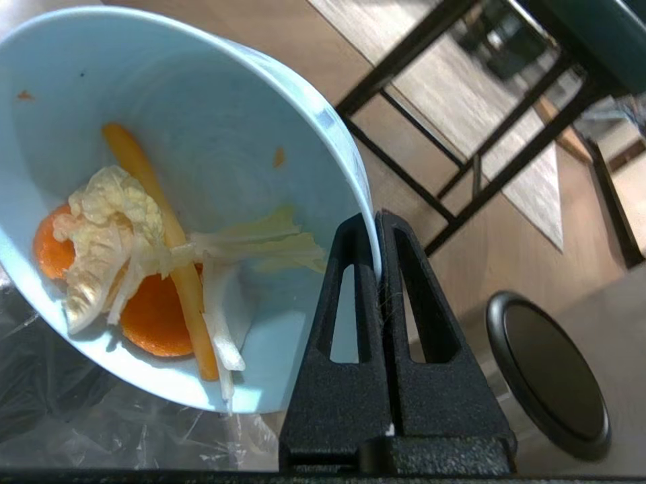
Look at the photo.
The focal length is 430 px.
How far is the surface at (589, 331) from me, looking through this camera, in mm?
Maybe 746 millimetres.
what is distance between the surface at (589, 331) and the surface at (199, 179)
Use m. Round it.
approx 0.81 metres
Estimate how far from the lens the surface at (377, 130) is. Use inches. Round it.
It's 59 inches away.
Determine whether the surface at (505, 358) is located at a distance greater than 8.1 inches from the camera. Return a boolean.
true
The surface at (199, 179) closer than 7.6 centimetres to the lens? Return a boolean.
false
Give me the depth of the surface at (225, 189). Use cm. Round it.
Approximately 16 centimetres.
